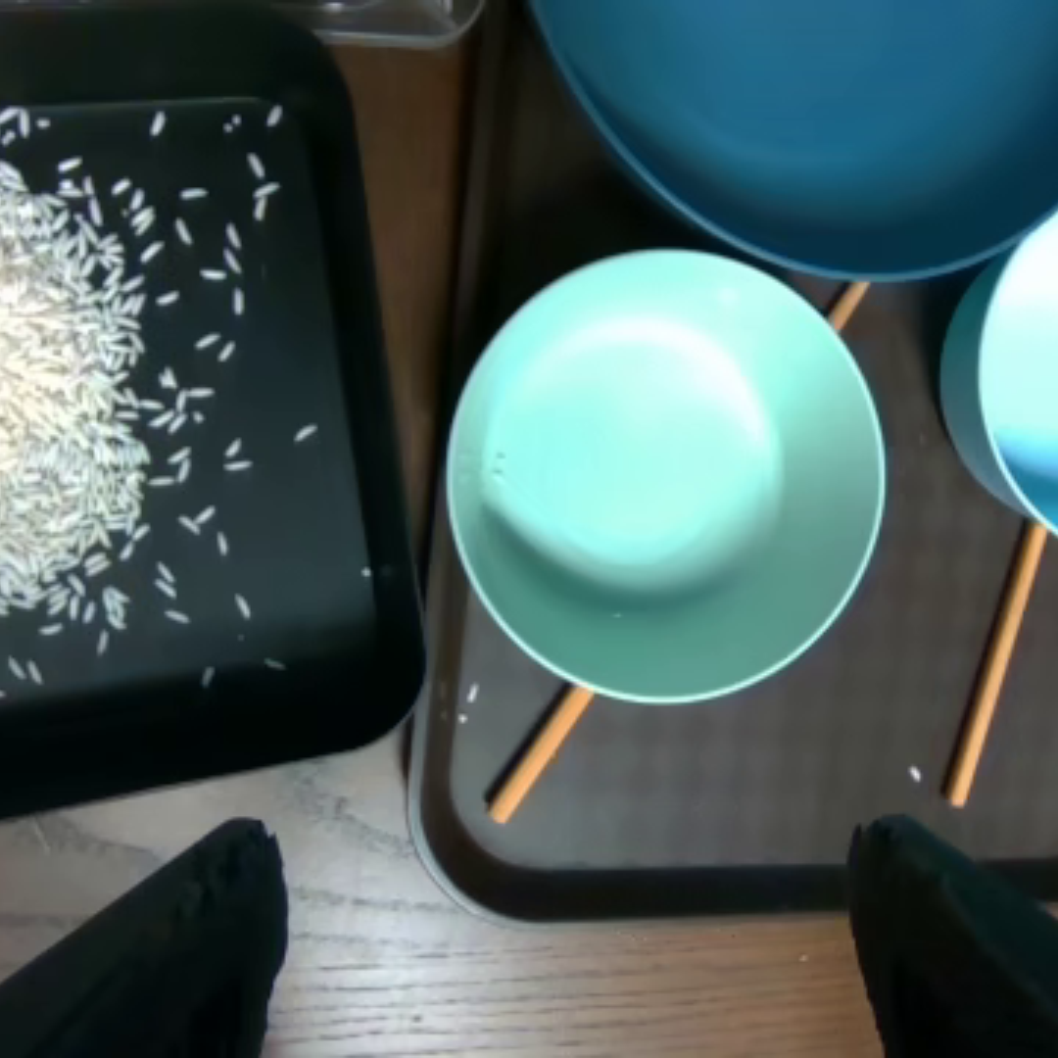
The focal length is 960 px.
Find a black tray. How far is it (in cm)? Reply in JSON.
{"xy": [113, 733], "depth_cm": 26.9}
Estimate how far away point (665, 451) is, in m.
0.298
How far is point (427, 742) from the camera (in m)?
0.290
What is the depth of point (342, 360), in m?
0.273
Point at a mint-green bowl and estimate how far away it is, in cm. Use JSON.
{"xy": [665, 451], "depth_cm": 29.8}
